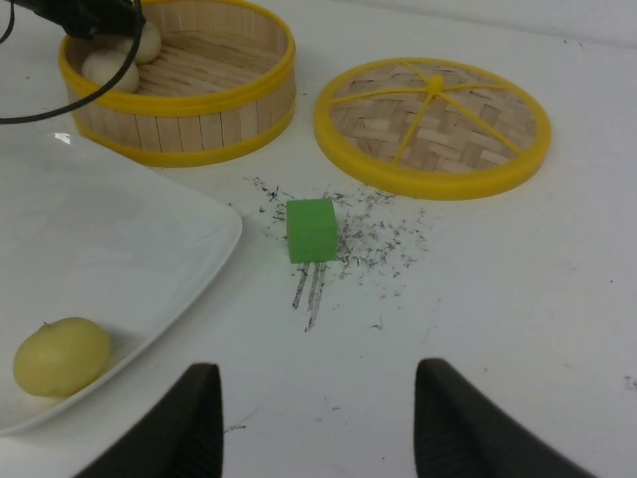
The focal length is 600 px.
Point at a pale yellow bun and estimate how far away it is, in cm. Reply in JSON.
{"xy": [62, 356], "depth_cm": 33.8}
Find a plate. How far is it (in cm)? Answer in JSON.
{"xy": [174, 219], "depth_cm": 47.8}
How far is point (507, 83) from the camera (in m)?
0.609
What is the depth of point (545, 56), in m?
0.699
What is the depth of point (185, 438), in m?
0.088
